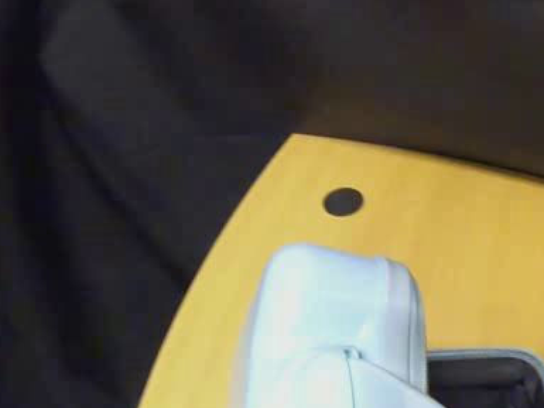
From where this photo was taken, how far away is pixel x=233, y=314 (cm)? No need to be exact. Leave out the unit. 55
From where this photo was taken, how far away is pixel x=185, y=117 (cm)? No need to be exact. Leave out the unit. 83
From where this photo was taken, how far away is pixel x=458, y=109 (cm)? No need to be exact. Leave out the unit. 58
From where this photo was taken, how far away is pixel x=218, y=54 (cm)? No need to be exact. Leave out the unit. 68
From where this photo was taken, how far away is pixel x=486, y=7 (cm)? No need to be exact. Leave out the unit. 43
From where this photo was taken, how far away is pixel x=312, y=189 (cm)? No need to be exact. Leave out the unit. 68
